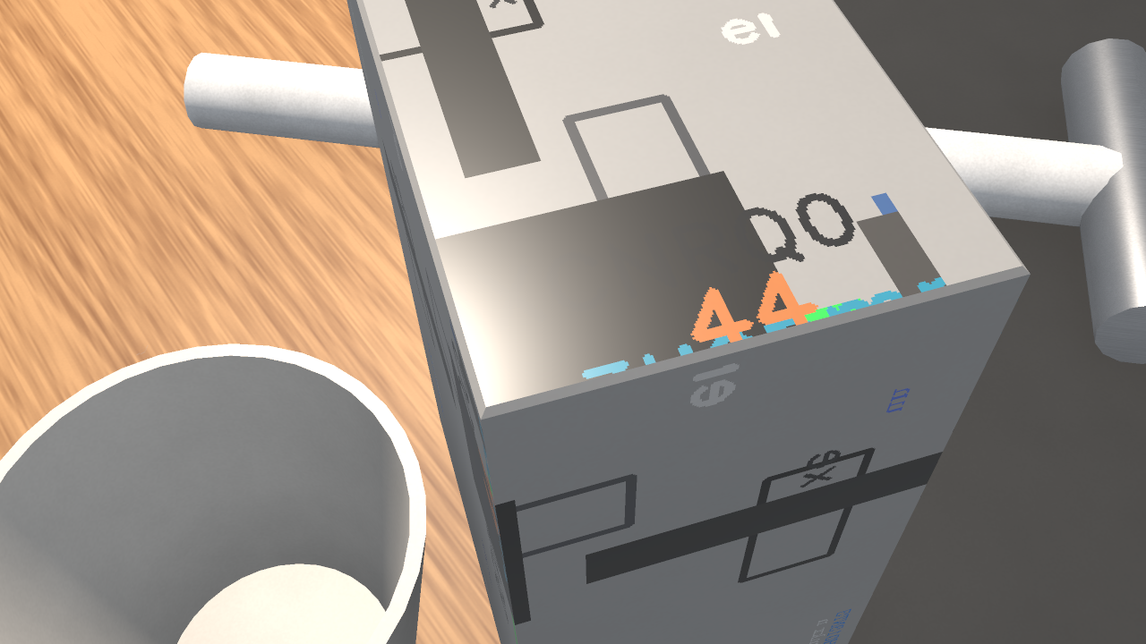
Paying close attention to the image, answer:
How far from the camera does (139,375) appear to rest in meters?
0.223

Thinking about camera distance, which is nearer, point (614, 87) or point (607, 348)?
point (607, 348)

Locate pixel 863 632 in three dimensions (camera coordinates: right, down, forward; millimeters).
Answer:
(70, 75, 266)

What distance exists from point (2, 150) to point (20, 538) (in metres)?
0.206

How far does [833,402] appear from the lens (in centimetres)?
13.1

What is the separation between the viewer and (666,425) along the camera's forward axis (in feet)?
0.404

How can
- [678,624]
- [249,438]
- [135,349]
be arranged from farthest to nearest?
[135,349]
[249,438]
[678,624]

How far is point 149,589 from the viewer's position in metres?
0.251

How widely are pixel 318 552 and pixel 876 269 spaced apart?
18.8cm

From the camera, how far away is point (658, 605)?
165mm

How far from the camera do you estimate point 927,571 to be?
0.903ft

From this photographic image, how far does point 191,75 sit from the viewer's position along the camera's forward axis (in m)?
0.356

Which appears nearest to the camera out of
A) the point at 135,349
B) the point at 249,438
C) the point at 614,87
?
the point at 614,87

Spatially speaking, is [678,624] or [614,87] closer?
[614,87]

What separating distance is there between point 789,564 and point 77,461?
145mm

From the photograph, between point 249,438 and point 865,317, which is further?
point 249,438

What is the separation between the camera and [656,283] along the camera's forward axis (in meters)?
0.120

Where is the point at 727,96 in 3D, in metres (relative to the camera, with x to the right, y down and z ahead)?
(0.019, -0.028, 0.138)

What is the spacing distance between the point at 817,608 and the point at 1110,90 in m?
0.231

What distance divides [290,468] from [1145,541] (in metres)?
0.212

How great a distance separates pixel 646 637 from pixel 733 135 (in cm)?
8.4

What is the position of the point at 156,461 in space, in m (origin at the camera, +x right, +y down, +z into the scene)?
(-0.090, 0.030, 0.238)

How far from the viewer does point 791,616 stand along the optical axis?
0.188 m
